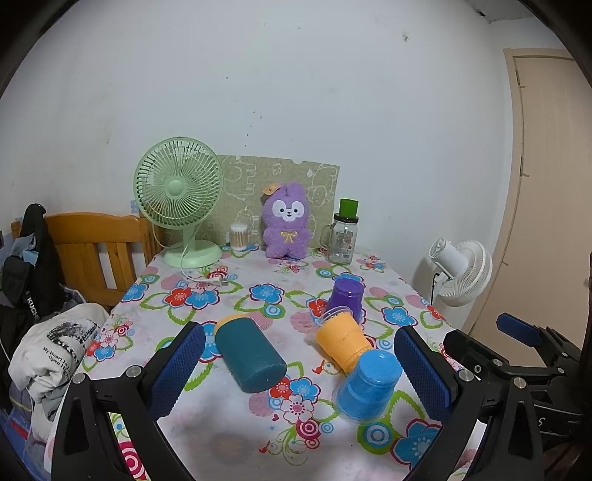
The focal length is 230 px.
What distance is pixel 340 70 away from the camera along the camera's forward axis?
54.7cm

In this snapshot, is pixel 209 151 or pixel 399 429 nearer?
pixel 399 429

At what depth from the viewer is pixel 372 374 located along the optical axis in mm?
208

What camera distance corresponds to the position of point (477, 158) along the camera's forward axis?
0.754 meters

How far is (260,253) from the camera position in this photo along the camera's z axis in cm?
67.6

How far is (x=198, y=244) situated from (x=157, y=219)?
18.6 centimetres

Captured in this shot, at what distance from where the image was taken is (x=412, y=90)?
60.1 cm

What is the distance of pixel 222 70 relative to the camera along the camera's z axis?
0.488 meters

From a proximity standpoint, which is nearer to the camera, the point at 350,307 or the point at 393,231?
the point at 350,307

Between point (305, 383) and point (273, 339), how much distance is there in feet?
0.328

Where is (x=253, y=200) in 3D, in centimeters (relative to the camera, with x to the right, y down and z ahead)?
(-13.9, -18.0, 68.4)

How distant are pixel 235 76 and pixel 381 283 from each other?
2.432 feet

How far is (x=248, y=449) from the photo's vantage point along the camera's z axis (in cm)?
17.7

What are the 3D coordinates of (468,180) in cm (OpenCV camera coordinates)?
(78.4, -35.8, 79.1)

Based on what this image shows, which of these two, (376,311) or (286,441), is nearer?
(286,441)

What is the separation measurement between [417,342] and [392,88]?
863 mm

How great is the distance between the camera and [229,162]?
2.039ft

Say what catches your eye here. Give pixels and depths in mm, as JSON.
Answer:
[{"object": "table", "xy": [229, 437], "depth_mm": 188}, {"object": "green fan", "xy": [180, 196], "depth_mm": 434}, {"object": "blue cup", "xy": [366, 387], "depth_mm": 205}]
